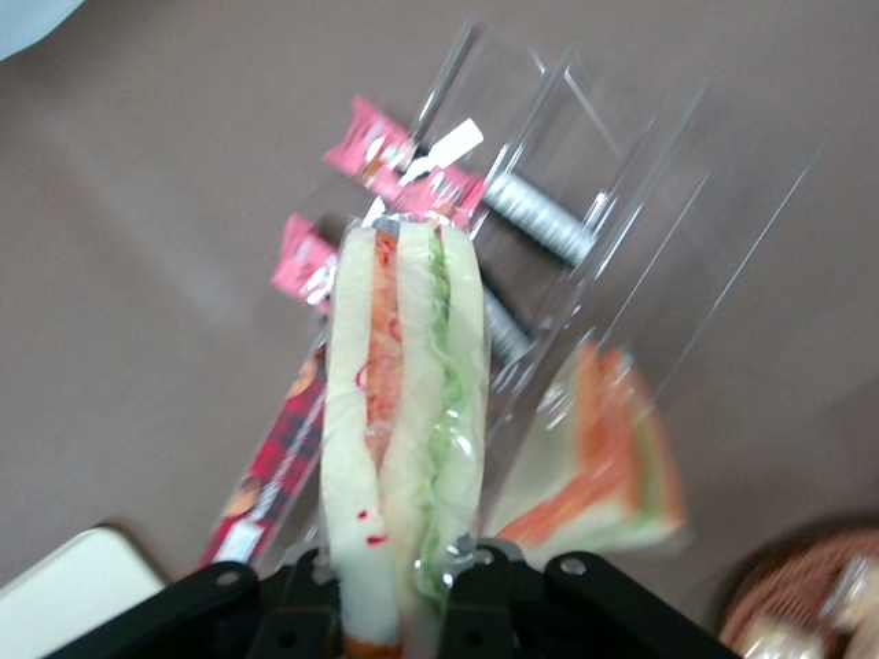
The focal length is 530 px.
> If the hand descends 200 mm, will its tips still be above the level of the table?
yes
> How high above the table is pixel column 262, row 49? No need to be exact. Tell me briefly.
It's 0 mm up.
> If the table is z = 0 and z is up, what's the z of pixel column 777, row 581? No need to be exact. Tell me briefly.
It's 41 mm up.
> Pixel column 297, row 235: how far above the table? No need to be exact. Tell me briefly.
Its height is 59 mm.
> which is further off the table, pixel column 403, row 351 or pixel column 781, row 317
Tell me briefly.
It's pixel column 403, row 351.
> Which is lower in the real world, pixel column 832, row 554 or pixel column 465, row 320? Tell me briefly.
It's pixel column 832, row 554.
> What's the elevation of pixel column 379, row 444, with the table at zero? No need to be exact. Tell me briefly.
It's 349 mm up.
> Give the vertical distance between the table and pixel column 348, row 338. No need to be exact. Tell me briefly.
It's 318 mm up.
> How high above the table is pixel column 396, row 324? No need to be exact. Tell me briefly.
It's 313 mm up.
